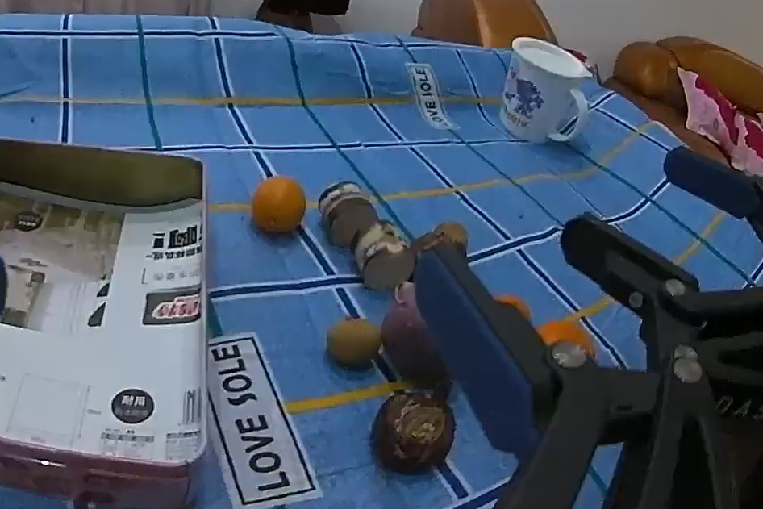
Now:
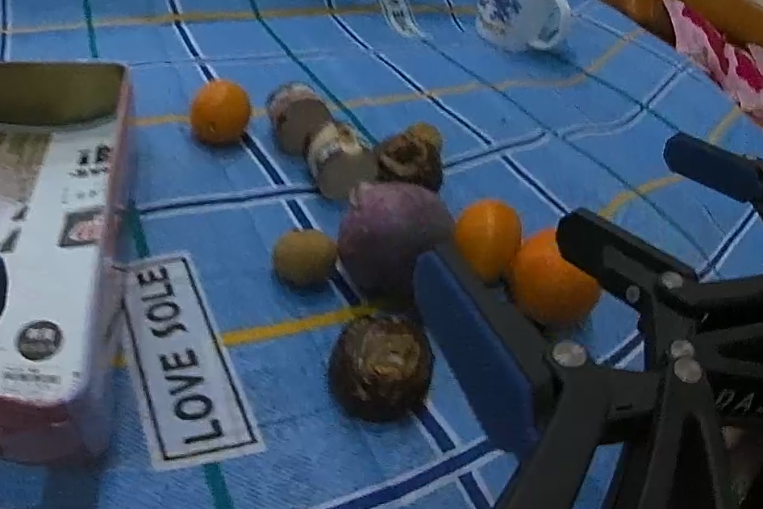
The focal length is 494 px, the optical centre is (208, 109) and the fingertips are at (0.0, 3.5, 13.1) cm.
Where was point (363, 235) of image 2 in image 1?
[405, 328]
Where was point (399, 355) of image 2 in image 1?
[430, 423]
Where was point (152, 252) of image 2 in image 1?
[224, 332]
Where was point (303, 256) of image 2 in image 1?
[353, 342]
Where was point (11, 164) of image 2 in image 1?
[89, 241]
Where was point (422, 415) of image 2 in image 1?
[443, 470]
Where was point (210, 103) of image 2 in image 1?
[271, 199]
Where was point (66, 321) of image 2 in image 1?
[155, 390]
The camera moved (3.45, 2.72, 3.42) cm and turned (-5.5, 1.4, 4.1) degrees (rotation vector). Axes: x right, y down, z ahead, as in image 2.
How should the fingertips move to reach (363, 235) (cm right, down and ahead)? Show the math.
In image 1: (405, 328)
Lens distortion: too large to triangulate
Depth by eye ≈ 17.7 cm
Right of the camera ≈ 5.9 cm
Down from the camera ≈ 4.8 cm
Offset = (right, down, depth) - fingertips = (5.9, 4.8, 17.7) - (0.0, 3.5, 13.1) = (5.9, 1.3, 4.6) cm
Would the fingertips close on that exact spot? no
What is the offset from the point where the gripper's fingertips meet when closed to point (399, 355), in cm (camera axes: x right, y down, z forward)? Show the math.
In image 1: (430, 423)
Lens distortion: too large to triangulate
Depth by eye ≈ 14.2 cm
Right of the camera ≈ 6.4 cm
Down from the camera ≈ 8.2 cm
Offset = (right, down, depth) - fingertips = (6.4, 8.2, 14.2) - (0.0, 3.5, 13.1) = (6.4, 4.7, 1.1) cm
Would the fingertips close on that exact spot? no
